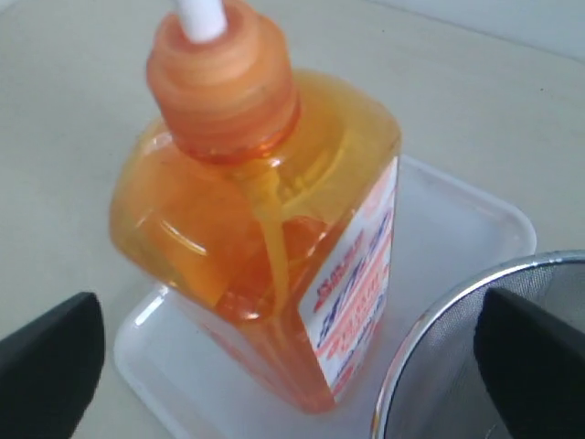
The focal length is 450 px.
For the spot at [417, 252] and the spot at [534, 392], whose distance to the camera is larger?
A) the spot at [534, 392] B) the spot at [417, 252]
B) the spot at [417, 252]
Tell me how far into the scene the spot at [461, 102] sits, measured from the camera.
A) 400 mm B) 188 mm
A) 400 mm
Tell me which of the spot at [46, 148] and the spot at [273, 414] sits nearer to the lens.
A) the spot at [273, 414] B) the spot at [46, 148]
A) the spot at [273, 414]
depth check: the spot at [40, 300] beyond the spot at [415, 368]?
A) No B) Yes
B) Yes
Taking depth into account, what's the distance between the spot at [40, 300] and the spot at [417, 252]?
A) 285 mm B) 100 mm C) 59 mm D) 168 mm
A) 285 mm
